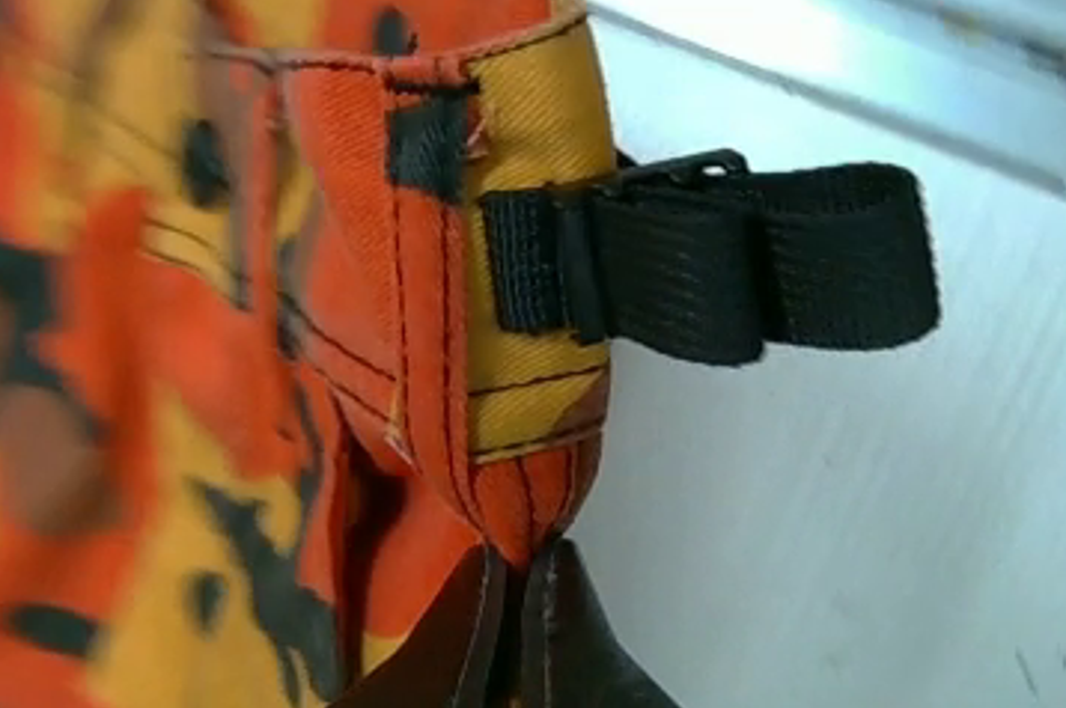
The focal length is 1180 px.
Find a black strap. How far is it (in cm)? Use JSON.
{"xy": [728, 266], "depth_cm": 10.5}
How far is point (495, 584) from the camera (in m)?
0.125
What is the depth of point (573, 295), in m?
0.117
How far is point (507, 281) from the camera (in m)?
0.117
